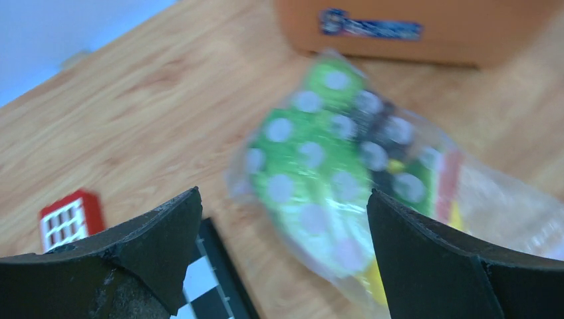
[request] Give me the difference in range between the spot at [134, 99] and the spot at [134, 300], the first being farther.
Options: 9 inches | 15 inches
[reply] 15 inches
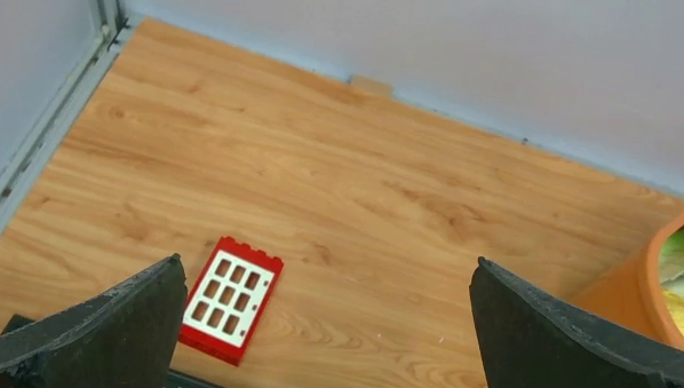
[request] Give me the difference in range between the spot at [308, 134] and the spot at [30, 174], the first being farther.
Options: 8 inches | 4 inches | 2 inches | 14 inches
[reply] 4 inches
